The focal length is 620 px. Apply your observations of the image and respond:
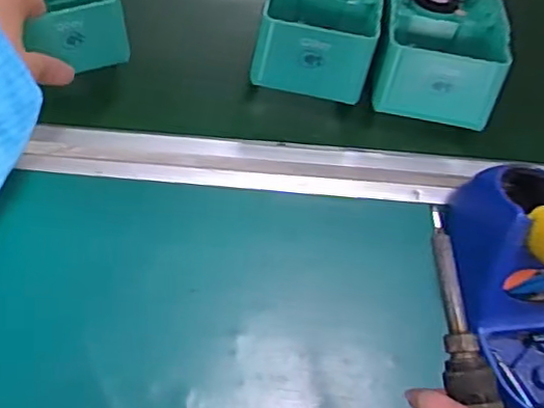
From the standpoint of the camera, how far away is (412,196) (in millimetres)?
452

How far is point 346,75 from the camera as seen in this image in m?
0.444

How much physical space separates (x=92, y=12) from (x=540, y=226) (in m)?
0.315

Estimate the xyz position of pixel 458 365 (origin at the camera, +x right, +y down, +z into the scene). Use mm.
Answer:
(76, 68, 273)

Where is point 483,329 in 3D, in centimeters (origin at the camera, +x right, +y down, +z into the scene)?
(12.3, 7.5, 39.1)

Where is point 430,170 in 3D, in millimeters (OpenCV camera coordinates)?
(109, -23, 467)

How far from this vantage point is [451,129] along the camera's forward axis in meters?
0.472

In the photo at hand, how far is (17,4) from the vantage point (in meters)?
0.370

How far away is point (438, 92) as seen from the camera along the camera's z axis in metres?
0.445

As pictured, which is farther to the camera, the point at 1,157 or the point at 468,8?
the point at 468,8

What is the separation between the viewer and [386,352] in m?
0.401

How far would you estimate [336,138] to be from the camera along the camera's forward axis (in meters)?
0.463

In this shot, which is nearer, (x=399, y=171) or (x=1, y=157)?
(x=1, y=157)

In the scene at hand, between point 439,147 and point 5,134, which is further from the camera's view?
point 439,147

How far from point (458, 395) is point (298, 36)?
0.259m

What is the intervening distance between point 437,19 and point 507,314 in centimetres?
23.8

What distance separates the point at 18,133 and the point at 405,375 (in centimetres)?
27.4

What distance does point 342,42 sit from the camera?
0.432 metres

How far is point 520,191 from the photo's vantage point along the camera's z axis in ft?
1.444

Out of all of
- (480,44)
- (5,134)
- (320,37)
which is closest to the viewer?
(5,134)

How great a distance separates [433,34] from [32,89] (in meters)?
0.312

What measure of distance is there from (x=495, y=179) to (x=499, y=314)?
8.1 cm

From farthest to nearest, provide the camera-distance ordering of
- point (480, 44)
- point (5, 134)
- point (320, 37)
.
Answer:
1. point (480, 44)
2. point (320, 37)
3. point (5, 134)
